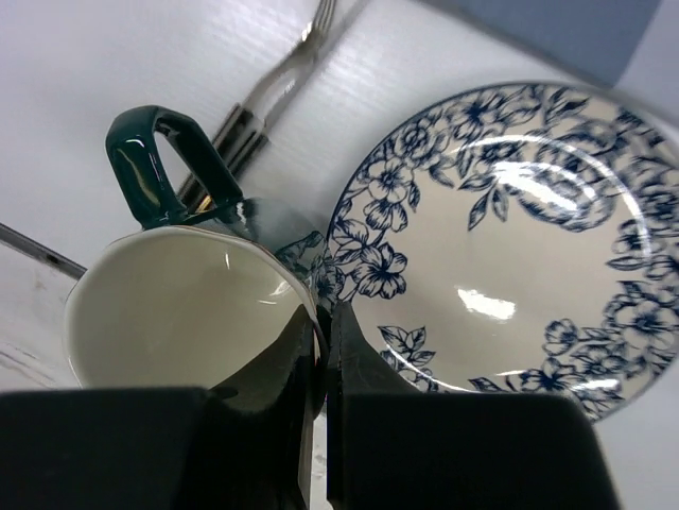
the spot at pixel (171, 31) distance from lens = 24.9 cm
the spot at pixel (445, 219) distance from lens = 25.2 cm
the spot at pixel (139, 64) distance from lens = 25.6 cm
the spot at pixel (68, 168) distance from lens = 27.7 cm
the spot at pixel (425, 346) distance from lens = 27.3 cm
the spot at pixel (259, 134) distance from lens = 25.6 cm
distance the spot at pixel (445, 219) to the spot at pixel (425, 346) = 8.4 cm
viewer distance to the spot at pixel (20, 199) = 28.6 cm
